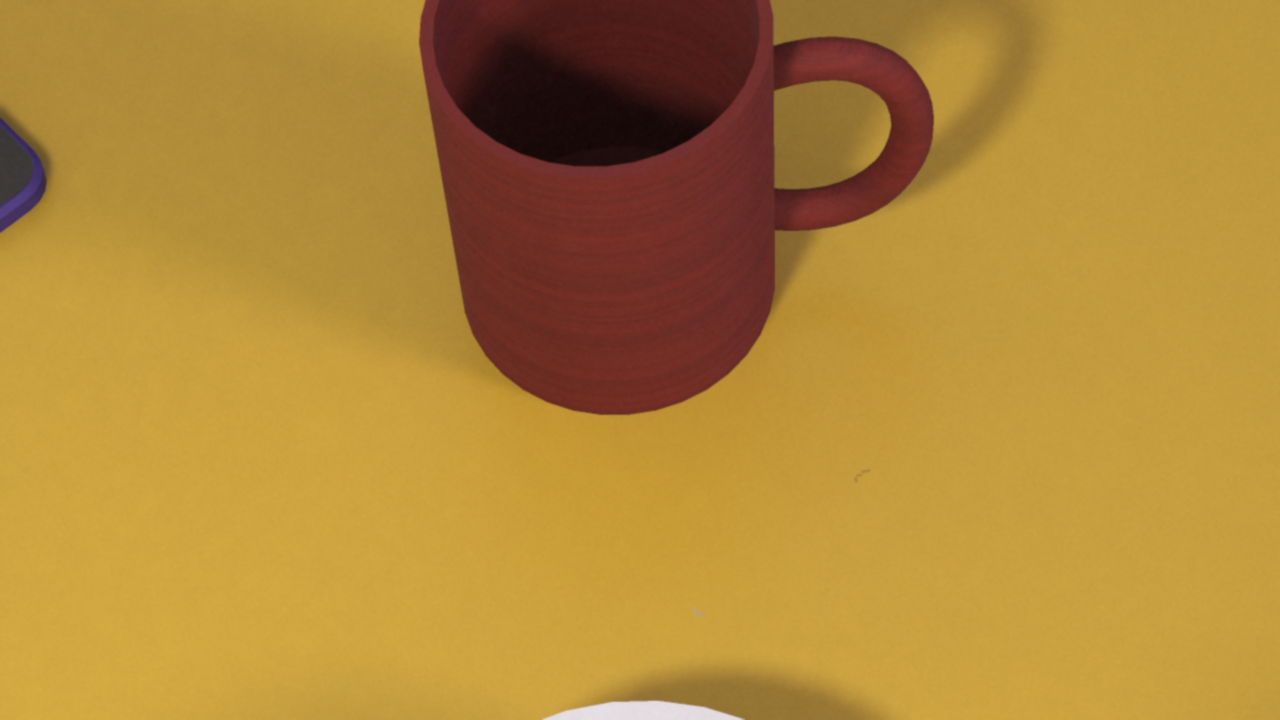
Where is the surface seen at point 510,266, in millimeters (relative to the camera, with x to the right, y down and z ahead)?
(-29, -21, 730)

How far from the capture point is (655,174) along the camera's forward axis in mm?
689

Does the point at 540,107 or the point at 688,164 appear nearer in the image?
the point at 688,164

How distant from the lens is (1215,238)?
794 mm

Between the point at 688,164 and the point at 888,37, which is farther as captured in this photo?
the point at 888,37

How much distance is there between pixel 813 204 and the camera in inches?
30.30

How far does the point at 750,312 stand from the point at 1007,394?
0.065 m

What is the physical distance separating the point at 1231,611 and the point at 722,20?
17.8cm

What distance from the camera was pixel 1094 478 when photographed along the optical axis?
0.764m

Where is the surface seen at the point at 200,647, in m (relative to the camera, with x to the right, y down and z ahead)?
(-0.101, 0.066, 0.752)

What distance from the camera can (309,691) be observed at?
74.5 centimetres

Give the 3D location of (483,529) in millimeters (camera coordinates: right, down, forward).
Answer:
(-37, 40, 764)

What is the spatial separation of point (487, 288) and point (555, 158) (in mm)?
69

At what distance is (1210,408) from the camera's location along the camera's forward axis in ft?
2.531

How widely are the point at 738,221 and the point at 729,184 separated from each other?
0.019 m

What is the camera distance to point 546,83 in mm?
779

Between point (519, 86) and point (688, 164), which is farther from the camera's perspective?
point (519, 86)

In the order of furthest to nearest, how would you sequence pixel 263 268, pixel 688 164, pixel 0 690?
1. pixel 263 268
2. pixel 0 690
3. pixel 688 164

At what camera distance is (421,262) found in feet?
2.625

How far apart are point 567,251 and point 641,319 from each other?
34mm

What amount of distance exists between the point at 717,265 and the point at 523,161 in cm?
6.6

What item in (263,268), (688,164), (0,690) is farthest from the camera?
(263,268)

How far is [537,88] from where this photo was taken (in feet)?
2.555
